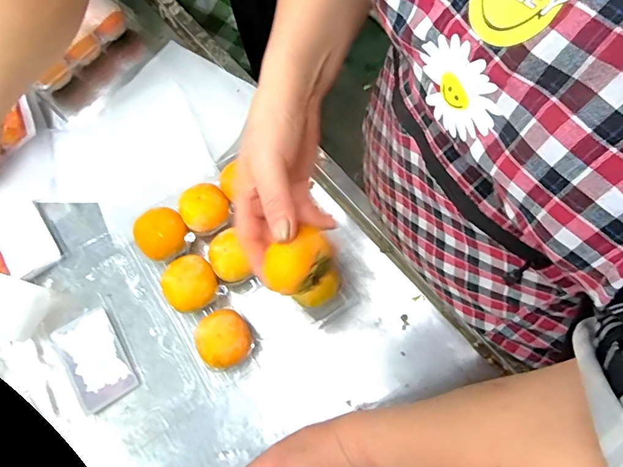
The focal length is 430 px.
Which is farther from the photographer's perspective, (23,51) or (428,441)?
(23,51)

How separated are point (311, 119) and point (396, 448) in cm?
25.4

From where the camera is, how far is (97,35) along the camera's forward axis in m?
0.59

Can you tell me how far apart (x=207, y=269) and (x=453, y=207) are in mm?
257

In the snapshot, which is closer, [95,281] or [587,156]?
[587,156]

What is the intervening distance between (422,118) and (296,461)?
0.29m

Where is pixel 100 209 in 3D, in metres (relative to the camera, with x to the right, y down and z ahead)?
(-0.258, -0.030, 0.527)

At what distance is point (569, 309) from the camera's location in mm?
292

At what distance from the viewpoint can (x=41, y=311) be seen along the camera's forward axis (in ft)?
1.53

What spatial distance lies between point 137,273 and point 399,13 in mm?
396

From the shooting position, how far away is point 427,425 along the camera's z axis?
0.967 ft

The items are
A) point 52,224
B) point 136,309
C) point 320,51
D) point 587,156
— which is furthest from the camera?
point 52,224

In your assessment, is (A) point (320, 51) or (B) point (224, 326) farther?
(B) point (224, 326)

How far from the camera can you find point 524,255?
0.28m

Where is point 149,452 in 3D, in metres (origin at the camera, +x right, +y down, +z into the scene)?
(-0.161, 0.218, 0.427)

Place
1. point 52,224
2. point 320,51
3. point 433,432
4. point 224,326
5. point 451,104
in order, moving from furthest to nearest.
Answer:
point 52,224 → point 224,326 → point 320,51 → point 433,432 → point 451,104

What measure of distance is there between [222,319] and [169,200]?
16.2 centimetres

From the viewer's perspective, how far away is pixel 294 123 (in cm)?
31.5

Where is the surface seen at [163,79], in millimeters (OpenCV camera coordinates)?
(-206, -213, 596)

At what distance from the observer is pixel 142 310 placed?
0.48 metres

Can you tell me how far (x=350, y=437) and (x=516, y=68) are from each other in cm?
30.3

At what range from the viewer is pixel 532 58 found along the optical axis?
6.10 inches

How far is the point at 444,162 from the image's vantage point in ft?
0.95
